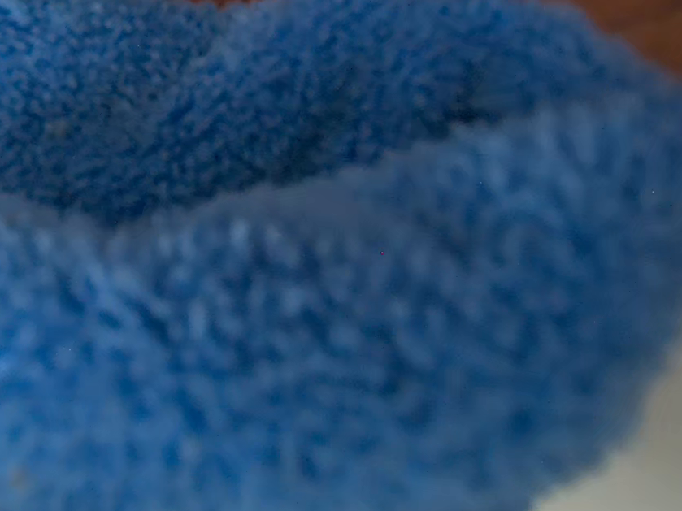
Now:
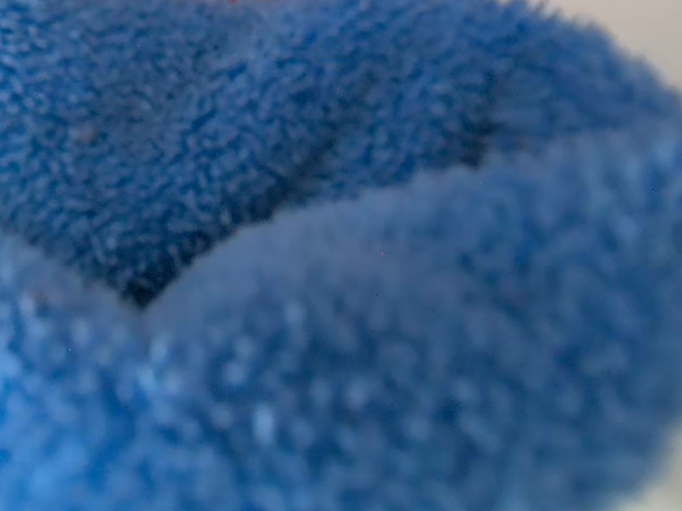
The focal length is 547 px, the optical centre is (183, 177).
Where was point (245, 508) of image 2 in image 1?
moved
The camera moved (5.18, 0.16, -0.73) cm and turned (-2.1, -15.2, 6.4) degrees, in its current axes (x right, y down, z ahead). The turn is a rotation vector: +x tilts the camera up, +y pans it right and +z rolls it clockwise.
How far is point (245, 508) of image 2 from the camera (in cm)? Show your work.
Same point in image 1: it moved, so can't triangulate
Estimated depth ~ 5.5 cm
